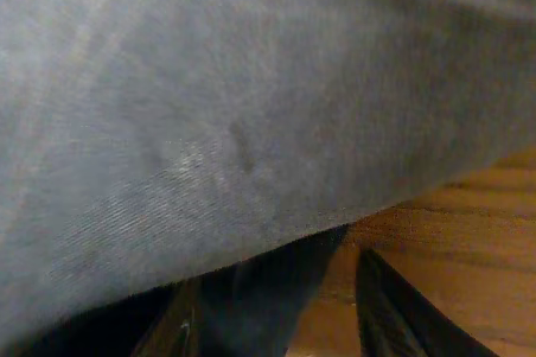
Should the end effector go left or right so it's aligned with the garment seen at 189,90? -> Left.
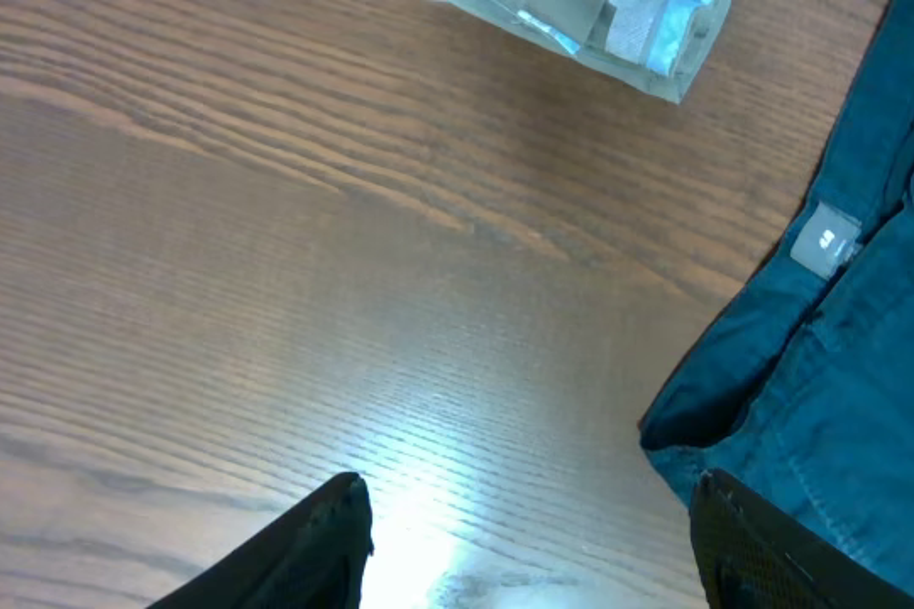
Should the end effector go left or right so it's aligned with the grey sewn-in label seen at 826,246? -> Right.
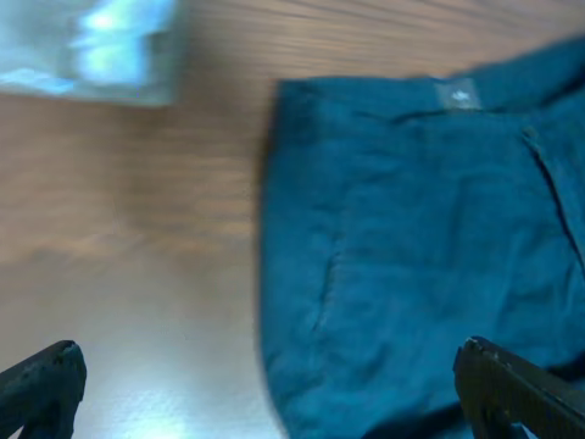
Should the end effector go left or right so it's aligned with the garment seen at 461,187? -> Right.
